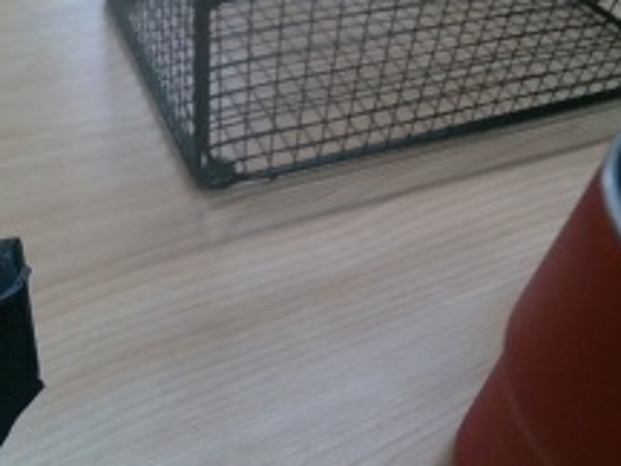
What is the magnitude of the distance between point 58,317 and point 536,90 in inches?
11.83

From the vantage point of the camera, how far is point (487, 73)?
39.3 cm

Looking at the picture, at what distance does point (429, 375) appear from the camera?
9.69 inches

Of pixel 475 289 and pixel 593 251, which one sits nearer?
pixel 593 251

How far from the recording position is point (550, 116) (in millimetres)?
372

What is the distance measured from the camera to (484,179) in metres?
0.33

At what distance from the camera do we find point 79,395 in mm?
222

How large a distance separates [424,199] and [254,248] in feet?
0.30

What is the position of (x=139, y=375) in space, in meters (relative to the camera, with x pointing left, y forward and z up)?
(0.065, 0.230, -0.054)

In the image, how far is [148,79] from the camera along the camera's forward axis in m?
0.35

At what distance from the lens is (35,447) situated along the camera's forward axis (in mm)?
207

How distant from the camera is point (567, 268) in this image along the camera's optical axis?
0.452 ft

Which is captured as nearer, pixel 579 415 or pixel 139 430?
pixel 579 415

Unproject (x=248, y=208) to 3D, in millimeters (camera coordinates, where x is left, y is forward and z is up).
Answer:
(30, 295, 11)

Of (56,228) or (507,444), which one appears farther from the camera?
(56,228)

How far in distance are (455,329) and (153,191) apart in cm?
15.1

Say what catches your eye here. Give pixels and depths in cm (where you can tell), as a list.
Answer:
- red cup (587, 453): 13.9 cm
- wire basket (386, 47)

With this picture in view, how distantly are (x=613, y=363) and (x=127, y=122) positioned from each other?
26.8cm
